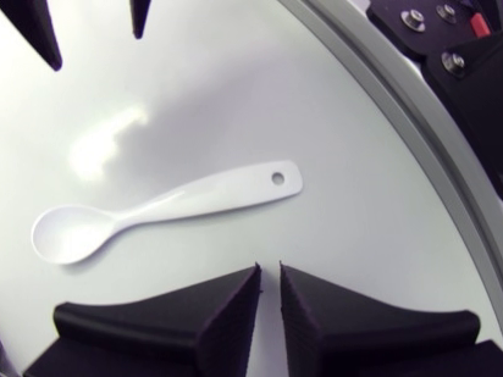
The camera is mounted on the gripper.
Width-wise, the white handle comes in at 0.6 in.
The range from the camera to the white handle is 4.9 in.
